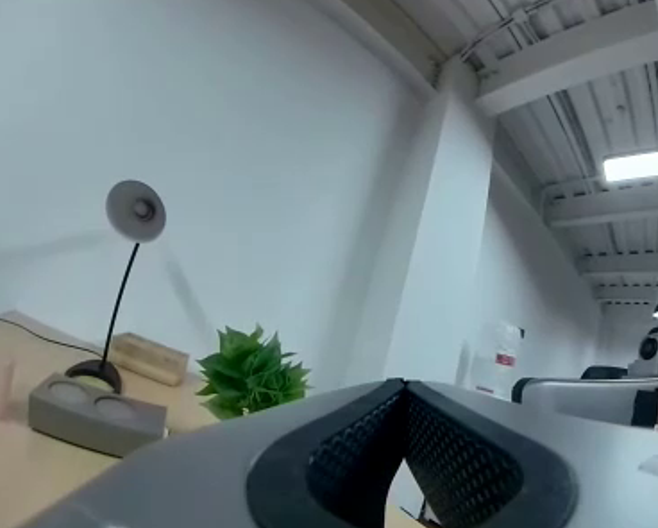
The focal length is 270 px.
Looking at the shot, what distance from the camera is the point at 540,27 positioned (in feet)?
3.10

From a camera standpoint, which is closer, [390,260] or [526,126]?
[390,260]

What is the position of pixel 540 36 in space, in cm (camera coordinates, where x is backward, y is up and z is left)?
(-99.4, 141.4, -119.2)

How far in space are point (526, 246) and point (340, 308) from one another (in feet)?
6.35

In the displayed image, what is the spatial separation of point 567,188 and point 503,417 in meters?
3.19

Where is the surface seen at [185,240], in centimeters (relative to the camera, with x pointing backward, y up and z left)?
(-92.8, 7.7, 50.3)

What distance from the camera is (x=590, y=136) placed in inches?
54.56

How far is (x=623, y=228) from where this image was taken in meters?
2.03

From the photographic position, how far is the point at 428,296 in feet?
3.69

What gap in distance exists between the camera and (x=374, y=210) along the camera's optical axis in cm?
128.7

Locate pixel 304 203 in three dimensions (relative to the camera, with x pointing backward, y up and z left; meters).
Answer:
(-1.129, 0.252, 0.105)

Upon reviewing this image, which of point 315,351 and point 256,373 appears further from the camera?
point 315,351

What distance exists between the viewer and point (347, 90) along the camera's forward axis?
1.23m

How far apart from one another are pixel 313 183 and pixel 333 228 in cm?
21.1

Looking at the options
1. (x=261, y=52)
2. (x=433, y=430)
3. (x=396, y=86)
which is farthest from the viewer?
(x=396, y=86)

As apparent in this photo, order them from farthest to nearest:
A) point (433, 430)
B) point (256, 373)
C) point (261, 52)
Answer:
1. point (261, 52)
2. point (256, 373)
3. point (433, 430)

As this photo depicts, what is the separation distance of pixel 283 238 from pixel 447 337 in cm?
86.1

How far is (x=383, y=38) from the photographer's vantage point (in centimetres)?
121.7

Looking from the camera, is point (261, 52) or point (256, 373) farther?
point (261, 52)

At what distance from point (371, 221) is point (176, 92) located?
97.7cm

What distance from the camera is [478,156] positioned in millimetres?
1364

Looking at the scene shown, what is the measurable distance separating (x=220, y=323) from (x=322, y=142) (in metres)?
0.85

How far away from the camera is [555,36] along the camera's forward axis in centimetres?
91.8
